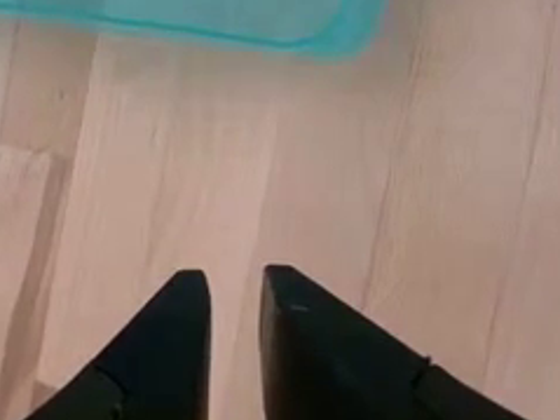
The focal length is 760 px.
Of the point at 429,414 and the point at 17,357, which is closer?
the point at 429,414

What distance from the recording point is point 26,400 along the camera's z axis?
355 mm

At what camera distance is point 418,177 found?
0.296 meters

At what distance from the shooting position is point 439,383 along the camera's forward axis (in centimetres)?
7.4

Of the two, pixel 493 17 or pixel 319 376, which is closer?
pixel 319 376

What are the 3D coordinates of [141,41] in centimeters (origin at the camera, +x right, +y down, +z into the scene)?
(-6.2, -7.6, 33.3)

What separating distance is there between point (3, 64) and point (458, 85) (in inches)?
8.42

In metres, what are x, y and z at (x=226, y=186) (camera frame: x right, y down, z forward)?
(-0.024, -0.010, 0.321)

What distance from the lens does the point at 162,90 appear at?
33.1cm

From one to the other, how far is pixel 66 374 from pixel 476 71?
220 mm

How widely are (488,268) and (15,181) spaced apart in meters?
0.217

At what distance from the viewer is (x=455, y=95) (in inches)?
11.48

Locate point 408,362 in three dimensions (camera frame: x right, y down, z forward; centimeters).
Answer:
(1.2, 1.5, 7.9)

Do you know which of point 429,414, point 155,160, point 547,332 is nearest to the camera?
point 429,414

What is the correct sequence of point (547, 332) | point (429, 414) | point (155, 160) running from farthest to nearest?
point (155, 160) > point (547, 332) > point (429, 414)

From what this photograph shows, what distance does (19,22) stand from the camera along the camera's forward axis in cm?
35.5

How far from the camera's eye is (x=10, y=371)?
0.358 meters

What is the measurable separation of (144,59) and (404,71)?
114 mm

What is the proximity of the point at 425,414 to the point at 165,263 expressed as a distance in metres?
0.270

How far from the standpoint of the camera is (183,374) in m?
0.074

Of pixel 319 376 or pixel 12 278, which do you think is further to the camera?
pixel 12 278

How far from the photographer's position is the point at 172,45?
32.9 cm

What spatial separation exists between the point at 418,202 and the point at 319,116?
51 millimetres
